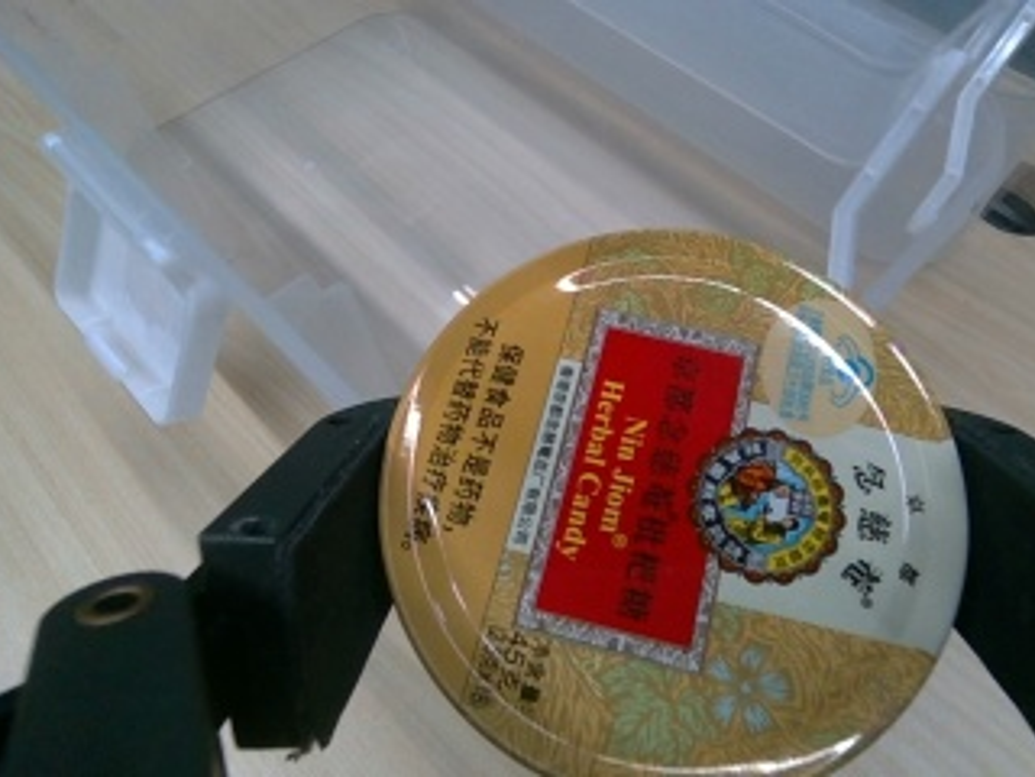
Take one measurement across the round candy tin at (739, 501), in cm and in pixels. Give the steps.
True size ≈ 5.9 cm
Opposite edges: (383, 501), (962, 501)
Size in the image = 962 - 383 = 579 px
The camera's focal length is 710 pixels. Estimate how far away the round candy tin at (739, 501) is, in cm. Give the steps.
Distance = focal length · true size / size in the image = 710 · 5.9 / 579 = 7.2 cm
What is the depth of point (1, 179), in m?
0.314
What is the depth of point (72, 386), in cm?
26.3
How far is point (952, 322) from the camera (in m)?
0.286
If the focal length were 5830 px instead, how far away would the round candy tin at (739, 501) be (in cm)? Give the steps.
Distance = focal length · true size / size in the image = 5830 · 5.9 / 579 = 59.4 cm
